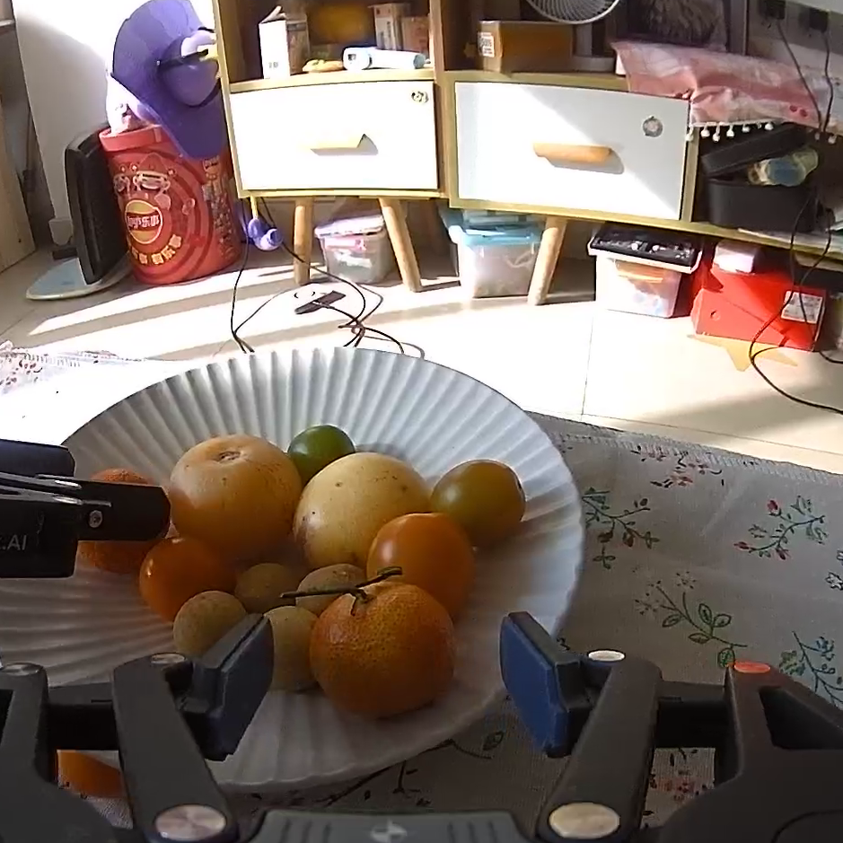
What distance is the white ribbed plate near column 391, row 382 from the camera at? 28.8cm
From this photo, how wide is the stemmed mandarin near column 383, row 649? 3.7cm
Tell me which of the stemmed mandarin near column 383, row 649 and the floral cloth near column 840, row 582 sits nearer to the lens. the stemmed mandarin
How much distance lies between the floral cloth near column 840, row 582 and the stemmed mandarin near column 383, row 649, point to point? 19.6cm
